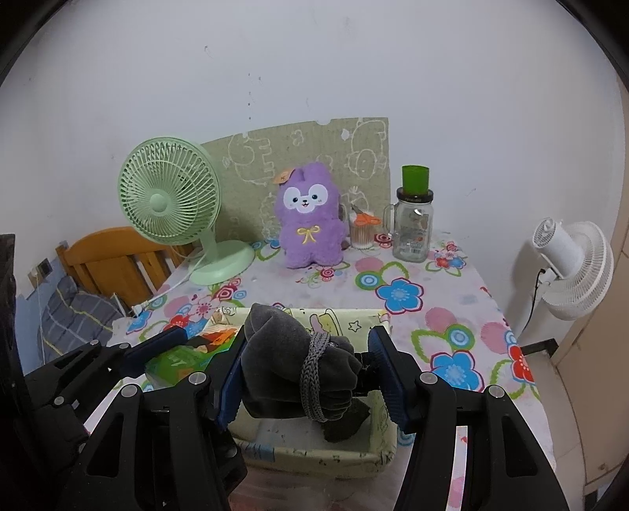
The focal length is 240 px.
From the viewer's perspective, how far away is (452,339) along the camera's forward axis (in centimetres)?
29.4

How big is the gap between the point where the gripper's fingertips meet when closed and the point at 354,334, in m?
0.134

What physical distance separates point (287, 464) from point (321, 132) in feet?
1.811

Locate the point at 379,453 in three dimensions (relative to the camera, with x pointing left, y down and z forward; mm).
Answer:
(-45, 123, 122)

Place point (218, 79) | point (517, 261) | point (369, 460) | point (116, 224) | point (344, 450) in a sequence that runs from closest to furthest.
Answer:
point (369, 460), point (344, 450), point (218, 79), point (517, 261), point (116, 224)

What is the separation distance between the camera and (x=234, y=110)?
44.5 cm

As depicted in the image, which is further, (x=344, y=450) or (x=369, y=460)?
(x=344, y=450)

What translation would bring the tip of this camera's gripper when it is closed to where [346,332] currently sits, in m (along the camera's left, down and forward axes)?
(-0.035, 0.031, 0.122)

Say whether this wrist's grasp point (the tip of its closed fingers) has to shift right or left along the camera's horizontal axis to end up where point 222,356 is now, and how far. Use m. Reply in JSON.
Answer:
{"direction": "left", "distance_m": 0.037}

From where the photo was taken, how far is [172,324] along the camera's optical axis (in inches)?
15.68

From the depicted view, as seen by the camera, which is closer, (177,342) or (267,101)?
(177,342)

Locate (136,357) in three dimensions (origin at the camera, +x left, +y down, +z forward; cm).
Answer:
(10.6, 5.4, 11.0)

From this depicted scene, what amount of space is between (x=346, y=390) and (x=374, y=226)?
1.533 feet

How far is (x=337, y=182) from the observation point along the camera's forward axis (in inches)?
20.84

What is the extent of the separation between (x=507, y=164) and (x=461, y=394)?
64.8cm

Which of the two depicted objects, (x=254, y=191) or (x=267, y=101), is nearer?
(x=267, y=101)

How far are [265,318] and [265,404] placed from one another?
0.039 m

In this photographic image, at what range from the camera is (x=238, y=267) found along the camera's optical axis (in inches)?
20.24

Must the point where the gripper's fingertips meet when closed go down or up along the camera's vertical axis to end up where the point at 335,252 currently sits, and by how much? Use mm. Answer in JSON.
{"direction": "up", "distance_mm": 70}

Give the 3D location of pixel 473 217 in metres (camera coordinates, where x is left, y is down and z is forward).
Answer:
(-0.420, -0.134, 0.521)

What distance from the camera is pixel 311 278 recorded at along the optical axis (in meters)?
0.465

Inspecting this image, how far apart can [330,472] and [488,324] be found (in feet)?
1.041

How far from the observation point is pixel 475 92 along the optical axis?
34.6cm

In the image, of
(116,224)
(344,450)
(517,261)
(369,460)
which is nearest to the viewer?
(369,460)

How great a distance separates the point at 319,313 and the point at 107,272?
97.6 centimetres

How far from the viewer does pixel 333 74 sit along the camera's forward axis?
386 millimetres

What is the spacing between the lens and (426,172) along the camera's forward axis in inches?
14.57
